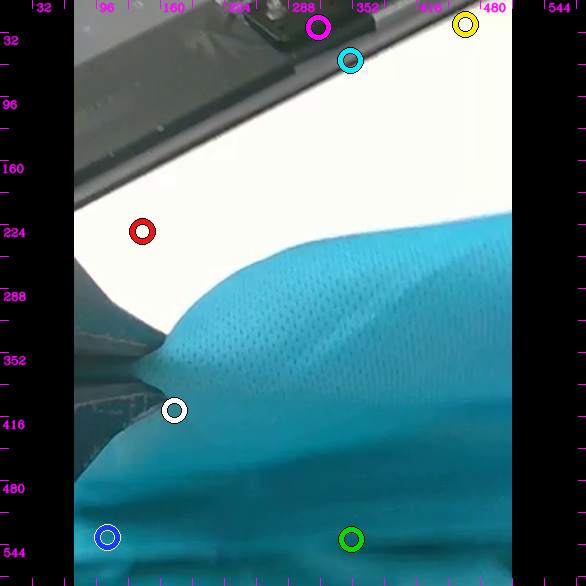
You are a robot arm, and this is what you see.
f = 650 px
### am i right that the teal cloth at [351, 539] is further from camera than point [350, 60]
No.

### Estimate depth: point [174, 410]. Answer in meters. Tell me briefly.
It's about 0.136 metres away.

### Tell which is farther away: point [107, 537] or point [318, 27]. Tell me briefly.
point [318, 27]

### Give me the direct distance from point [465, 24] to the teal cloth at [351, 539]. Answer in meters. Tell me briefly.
That's roughly 0.359 metres.

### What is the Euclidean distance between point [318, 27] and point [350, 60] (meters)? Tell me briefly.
I'd say 0.035 metres.

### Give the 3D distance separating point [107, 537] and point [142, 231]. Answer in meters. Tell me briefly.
It comes to 0.198 metres.

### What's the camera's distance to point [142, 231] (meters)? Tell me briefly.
0.374 metres or so.

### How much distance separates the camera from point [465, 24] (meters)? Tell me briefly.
I'd say 0.451 metres.

